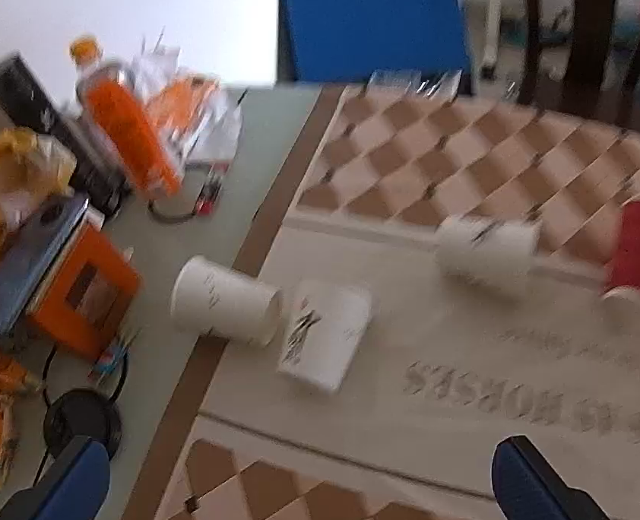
Let me know whether the white cup at (486,247) is farther from the camera than 200 millimetres. (yes/no)
=> Yes.
Please determine how far apart the orange box at (81,289) and point (597,201) are. No need to be exact.
=> 576 millimetres.
Identify whichever of the orange bottle and point (312,453) lies farther from the camera.
=> The orange bottle.
